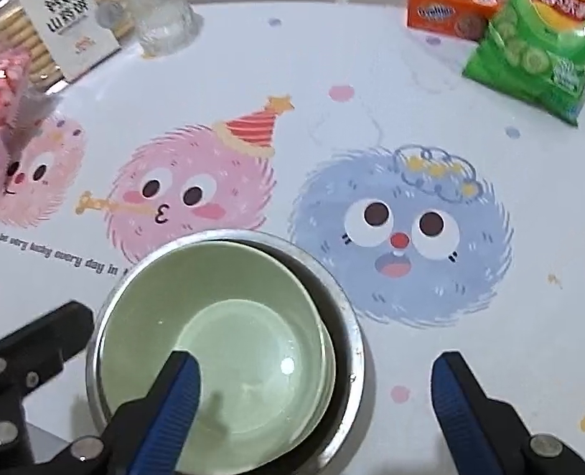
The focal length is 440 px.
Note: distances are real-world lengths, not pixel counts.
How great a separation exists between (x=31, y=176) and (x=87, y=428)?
0.951 ft

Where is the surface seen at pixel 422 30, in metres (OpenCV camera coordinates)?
(0.148, -0.241, 0.456)

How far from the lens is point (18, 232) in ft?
1.32

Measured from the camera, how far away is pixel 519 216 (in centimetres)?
33.6

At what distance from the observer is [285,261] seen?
0.945 ft

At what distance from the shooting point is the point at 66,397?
316 mm

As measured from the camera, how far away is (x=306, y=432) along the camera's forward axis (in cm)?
18.3

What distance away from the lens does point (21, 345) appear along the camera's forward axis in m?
0.11

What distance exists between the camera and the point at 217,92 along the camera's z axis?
0.45 m

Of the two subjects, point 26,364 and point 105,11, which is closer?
point 26,364

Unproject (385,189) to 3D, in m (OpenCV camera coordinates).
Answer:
(0.078, -0.040, 0.364)

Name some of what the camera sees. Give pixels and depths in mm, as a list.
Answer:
- plate [225,364]: 248 mm

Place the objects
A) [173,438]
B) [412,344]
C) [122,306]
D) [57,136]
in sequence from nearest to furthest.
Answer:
[173,438], [122,306], [412,344], [57,136]

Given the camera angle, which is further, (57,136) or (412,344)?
(57,136)

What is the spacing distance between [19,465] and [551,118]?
47.5 centimetres

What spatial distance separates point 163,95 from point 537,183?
394 millimetres

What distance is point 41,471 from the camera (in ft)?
0.23

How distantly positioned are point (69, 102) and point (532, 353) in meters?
0.56
